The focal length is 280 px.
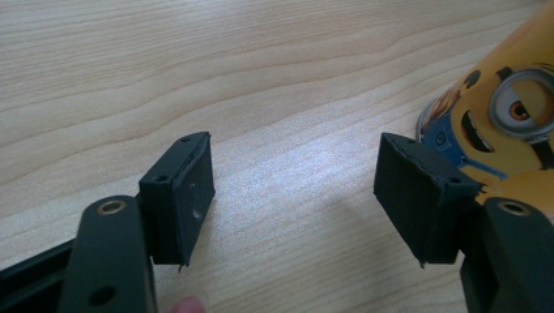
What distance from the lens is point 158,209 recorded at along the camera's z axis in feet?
0.230

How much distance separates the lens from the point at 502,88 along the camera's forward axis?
92 millimetres

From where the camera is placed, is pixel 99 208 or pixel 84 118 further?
pixel 84 118

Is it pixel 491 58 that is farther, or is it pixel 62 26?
pixel 62 26

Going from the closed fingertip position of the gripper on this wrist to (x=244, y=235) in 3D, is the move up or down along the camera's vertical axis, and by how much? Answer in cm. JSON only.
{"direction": "down", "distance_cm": 3.4}

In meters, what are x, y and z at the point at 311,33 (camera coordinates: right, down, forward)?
(0.019, -0.068, 0.156)

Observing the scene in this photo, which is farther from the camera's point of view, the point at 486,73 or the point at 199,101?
the point at 199,101

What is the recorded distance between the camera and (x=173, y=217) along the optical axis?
70mm

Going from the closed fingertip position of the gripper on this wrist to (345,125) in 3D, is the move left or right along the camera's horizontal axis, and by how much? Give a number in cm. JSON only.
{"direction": "right", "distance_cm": 2.7}

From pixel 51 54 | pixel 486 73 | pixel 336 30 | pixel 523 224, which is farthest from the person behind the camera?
pixel 336 30

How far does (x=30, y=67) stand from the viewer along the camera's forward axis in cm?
12.3

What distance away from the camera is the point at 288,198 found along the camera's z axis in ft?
0.376

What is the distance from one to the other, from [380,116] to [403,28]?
7.0cm

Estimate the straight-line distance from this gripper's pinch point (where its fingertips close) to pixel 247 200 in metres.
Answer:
0.028

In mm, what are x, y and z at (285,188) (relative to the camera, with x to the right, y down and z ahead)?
(3, 13, 116)

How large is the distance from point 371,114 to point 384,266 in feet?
0.230

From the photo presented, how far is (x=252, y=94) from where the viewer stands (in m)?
0.133

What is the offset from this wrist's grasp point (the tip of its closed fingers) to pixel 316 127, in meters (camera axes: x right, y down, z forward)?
(0.014, -0.009, 0.023)

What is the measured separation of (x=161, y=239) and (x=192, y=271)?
32 mm

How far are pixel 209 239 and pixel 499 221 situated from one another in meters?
0.086

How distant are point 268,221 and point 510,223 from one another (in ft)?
0.241

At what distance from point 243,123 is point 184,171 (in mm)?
55

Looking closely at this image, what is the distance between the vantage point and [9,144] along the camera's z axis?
0.108 metres

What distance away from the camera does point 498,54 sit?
9.7 cm

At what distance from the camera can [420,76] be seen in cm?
15.4

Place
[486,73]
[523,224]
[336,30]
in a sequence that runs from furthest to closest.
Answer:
[336,30] > [486,73] > [523,224]

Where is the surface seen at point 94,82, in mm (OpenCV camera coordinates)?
(-81, -33, 124)
